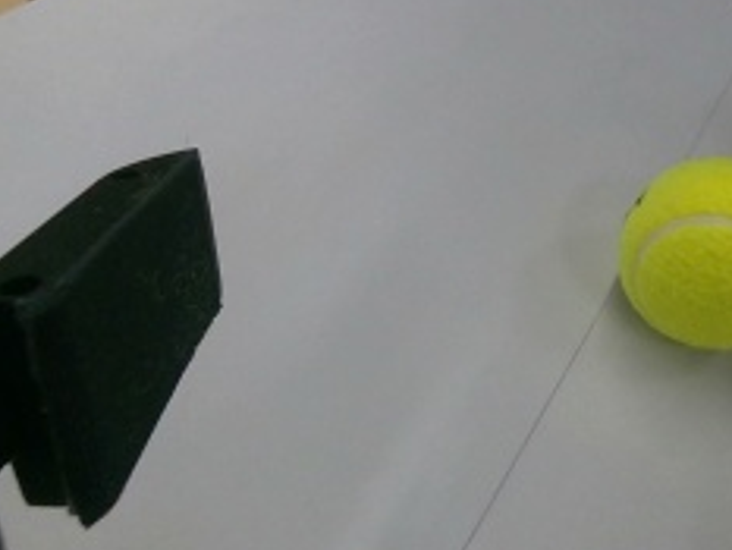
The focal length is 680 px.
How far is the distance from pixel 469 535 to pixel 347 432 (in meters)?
0.049

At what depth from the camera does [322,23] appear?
1.135ft

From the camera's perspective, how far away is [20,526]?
0.662 feet

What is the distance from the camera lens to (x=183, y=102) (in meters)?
0.305

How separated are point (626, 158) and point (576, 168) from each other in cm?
2.7

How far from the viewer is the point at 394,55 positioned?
0.334 meters

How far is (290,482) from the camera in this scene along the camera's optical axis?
0.210 metres

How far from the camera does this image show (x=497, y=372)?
234mm

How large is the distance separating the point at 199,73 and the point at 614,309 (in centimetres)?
20.9

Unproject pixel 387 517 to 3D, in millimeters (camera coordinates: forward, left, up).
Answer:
(205, -7, -71)

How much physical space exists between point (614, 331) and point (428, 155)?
0.109 meters

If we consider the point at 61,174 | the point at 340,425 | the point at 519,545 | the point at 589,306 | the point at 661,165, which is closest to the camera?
the point at 519,545

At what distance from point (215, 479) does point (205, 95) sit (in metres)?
0.171

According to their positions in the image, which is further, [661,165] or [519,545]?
[661,165]

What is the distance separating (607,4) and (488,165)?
166 mm

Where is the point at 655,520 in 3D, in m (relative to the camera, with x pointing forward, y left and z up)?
(0.205, -0.090, -0.077)

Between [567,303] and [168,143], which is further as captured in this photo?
[168,143]

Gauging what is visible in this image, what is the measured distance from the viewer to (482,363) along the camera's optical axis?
0.235 metres

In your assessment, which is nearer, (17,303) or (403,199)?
(17,303)

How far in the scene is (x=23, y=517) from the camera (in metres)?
0.203

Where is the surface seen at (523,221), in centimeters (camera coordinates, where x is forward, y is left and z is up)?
(27.5, -6.5, 2.2)

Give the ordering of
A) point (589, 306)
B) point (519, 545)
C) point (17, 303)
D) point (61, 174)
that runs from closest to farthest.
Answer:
point (17, 303) → point (519, 545) → point (589, 306) → point (61, 174)

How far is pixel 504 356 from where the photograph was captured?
237 millimetres
